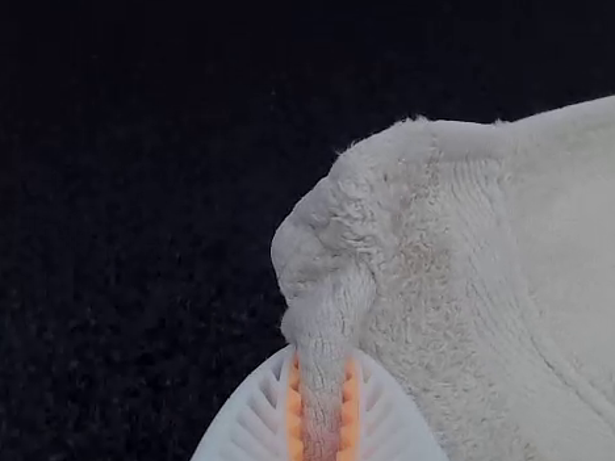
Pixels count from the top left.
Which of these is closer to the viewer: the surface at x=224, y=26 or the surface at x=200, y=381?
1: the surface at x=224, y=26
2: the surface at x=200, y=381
2

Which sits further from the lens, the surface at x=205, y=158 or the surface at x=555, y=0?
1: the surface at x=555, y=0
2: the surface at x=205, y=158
1

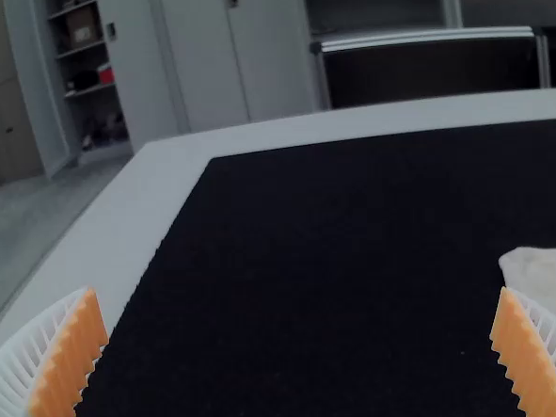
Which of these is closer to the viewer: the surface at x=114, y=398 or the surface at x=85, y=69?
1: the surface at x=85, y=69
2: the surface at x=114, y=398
2

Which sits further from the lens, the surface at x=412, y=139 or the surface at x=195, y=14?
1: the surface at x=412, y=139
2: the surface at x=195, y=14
2

